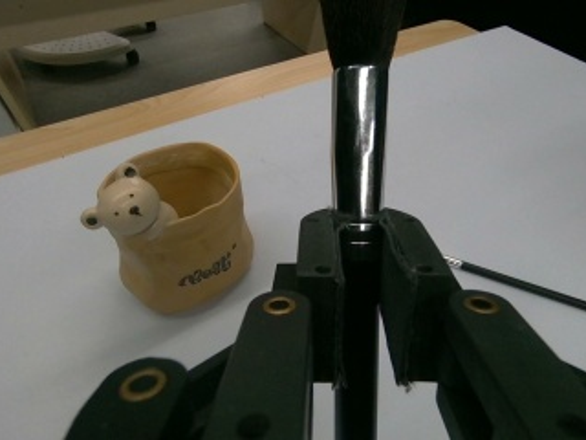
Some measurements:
[INFO] depth to the large makeup brush near column 359, row 138: 8.1 centimeters
[INFO] point column 337, row 110 distance to camera: 8.2 centimeters
[INFO] estimated depth of point column 438, row 187: 33.4 centimeters
